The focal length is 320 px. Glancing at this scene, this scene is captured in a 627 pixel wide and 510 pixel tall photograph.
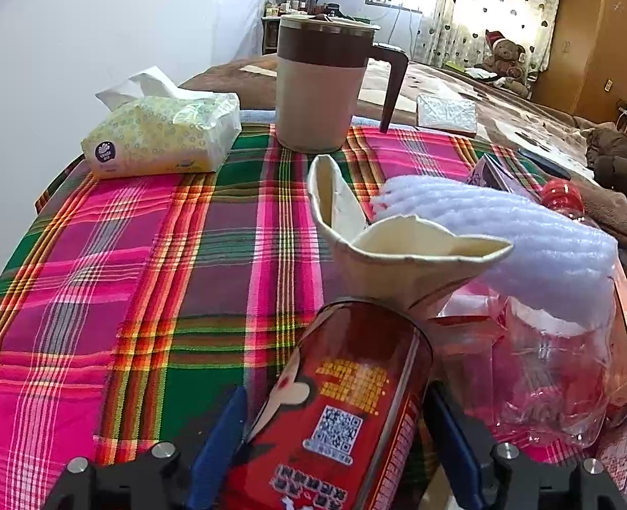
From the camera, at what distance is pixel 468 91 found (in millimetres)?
1131

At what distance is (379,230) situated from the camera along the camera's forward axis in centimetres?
9.6

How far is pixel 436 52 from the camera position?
1.995 metres

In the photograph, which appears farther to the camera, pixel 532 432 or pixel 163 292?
pixel 163 292

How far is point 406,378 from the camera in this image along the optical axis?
0.086 meters

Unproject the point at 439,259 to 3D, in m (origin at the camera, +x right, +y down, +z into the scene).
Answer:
(0.034, 0.000, 0.082)

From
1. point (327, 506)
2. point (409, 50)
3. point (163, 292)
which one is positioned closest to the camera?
point (327, 506)

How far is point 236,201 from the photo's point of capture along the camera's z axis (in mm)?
225

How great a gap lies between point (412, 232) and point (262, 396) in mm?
88

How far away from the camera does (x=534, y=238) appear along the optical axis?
84 mm

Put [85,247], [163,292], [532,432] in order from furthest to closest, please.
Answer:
1. [85,247]
2. [163,292]
3. [532,432]

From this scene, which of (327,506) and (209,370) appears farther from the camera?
(209,370)

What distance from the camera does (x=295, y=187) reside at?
0.803 ft

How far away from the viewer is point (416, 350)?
0.305 feet

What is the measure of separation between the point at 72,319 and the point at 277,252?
0.128 metres

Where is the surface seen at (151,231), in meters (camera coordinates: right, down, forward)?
(-0.108, -0.019, 0.195)

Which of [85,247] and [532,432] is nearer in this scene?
[532,432]

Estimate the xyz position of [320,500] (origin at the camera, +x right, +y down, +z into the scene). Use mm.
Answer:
(1, 56, 58)

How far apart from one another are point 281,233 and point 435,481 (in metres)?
0.161

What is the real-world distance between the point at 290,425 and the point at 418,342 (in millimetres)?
48

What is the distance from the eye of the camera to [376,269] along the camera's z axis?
9.0cm

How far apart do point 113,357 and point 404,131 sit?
360 mm

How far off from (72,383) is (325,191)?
0.145 metres
